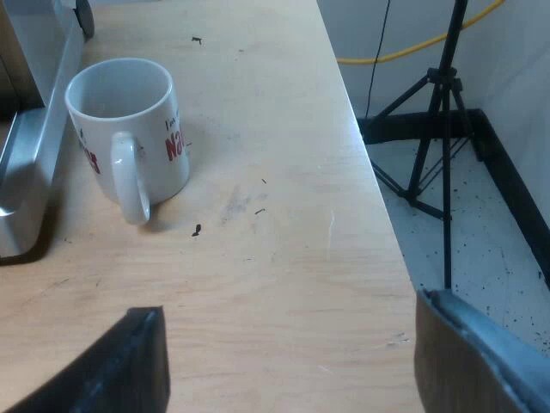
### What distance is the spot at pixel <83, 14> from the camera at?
Depth: 59.8 centimeters.

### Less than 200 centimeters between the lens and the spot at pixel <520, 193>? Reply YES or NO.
YES

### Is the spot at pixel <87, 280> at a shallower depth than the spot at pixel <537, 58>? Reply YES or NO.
YES

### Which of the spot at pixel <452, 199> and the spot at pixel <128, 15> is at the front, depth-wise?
The spot at pixel <128, 15> is closer.

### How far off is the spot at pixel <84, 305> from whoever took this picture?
About 38.8 centimeters.

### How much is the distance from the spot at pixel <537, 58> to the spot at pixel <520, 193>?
I get 34.8 centimeters.

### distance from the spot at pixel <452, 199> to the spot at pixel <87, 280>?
Looks like 124.9 centimeters.

